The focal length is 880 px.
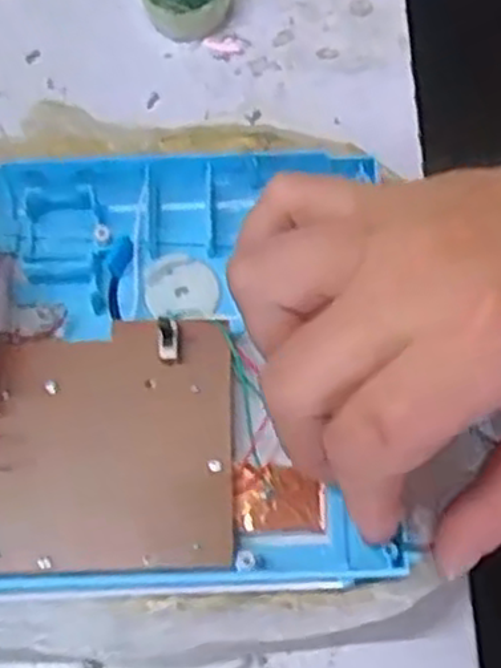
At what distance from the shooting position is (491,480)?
234 millimetres

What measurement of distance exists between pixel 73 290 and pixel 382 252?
0.352 feet

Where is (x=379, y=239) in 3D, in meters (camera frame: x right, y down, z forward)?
(0.033, -0.023, 0.224)

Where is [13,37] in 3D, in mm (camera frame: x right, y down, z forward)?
(-90, -112, 355)

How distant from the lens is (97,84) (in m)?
0.35

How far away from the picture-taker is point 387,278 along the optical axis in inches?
8.47

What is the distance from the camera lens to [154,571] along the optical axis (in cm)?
24.0

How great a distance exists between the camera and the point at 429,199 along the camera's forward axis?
0.769ft

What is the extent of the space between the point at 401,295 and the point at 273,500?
7.7 cm

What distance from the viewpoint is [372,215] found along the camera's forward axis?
234mm

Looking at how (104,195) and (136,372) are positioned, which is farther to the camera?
(104,195)

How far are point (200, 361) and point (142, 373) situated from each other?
0.02 meters

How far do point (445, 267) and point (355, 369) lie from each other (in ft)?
0.11

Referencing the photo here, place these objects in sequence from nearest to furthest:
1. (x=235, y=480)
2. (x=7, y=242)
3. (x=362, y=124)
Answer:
(x=235, y=480) → (x=7, y=242) → (x=362, y=124)

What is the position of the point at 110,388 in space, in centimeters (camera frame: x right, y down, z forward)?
(-4.1, 1.6, 26.0)

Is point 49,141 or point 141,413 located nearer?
point 141,413

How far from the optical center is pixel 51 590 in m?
0.24

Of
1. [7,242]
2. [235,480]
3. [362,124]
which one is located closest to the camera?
[235,480]

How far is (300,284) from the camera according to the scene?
226mm

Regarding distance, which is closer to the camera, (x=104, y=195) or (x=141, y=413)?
(x=141, y=413)

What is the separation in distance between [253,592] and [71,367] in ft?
0.28

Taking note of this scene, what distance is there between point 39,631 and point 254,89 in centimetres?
21.3

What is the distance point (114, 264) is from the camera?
282 mm
